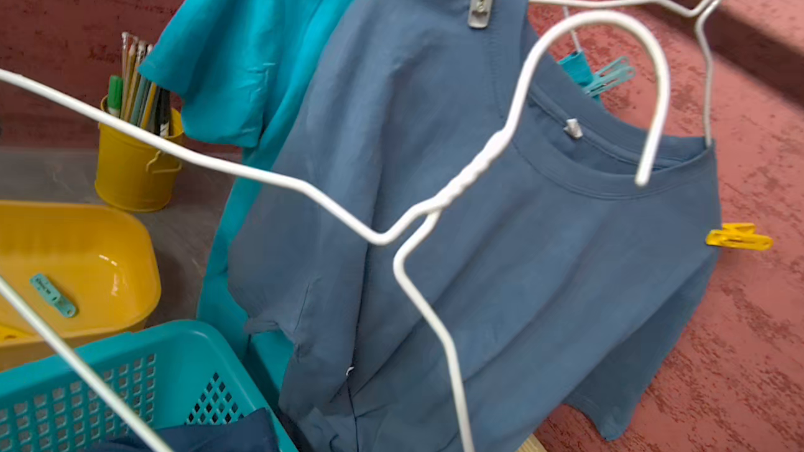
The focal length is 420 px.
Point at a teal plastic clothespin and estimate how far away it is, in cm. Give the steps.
Location: (39, 280)
Endpoints: (33, 276), (73, 316)
Apparent span = sqrt((73 - 33)^2 + (316 - 276)^2) = 57 px
True span ≈ 5.5 cm
Distance = focal length * true span / apparent span = 420 * 5.5 / 57 = 40.5 cm
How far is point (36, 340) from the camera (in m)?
0.340
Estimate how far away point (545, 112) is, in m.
0.310
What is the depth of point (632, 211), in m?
0.351
